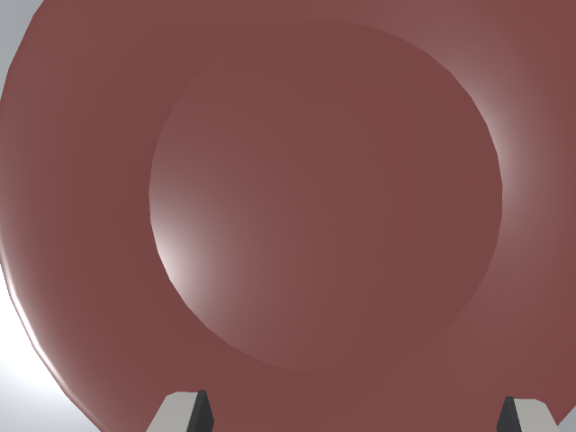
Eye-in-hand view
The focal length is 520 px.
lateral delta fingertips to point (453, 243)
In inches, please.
right 1.4 in

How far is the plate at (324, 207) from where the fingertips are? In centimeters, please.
8.8 cm

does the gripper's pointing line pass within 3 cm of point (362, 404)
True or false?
false

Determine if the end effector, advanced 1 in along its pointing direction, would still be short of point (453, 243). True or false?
true

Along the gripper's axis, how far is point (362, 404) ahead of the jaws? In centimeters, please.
4.6 cm

